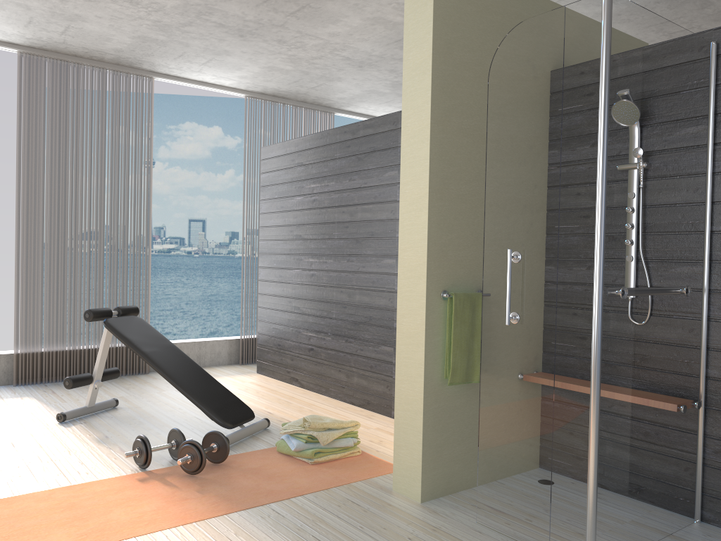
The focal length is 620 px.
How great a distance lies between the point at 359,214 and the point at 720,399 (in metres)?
2.72

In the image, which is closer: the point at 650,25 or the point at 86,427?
the point at 650,25

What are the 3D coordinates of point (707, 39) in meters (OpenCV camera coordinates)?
(1.51, -1.00, 2.72)

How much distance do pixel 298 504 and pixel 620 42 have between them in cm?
230

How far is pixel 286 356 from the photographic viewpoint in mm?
5509

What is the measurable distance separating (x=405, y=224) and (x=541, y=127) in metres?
0.82

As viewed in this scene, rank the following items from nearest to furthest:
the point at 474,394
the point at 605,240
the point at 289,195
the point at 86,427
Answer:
the point at 605,240 < the point at 474,394 < the point at 86,427 < the point at 289,195

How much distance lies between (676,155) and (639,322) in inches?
27.5

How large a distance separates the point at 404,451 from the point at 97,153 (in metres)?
4.01

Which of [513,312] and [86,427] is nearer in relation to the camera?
[513,312]

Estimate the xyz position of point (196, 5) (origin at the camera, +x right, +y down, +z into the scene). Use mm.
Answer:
(-1093, -1757, 4150)

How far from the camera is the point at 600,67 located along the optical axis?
2.19 metres

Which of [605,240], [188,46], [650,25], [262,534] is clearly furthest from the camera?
[188,46]

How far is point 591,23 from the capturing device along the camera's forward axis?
221cm

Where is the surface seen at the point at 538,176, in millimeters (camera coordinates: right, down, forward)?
(683, -360, 2388)

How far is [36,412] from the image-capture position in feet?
14.1

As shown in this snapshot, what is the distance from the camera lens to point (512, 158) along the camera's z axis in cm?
249

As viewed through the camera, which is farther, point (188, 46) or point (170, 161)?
point (170, 161)

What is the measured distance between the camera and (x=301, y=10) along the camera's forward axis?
4194 millimetres

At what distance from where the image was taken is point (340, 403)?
4.77 metres

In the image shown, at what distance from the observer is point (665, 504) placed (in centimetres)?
251

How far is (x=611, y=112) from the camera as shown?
86.3 inches

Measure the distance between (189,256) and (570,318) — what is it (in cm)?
3357
